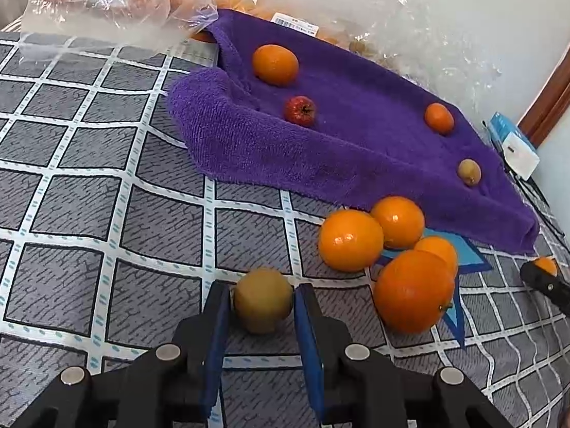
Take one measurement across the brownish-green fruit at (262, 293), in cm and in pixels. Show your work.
Real size ~ 2.6 cm
Edge pixels: (262, 267), (262, 334)
Apparent size = 334 - 267 = 67 px
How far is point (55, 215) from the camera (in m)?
0.116
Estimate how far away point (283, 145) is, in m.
0.155
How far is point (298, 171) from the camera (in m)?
0.166
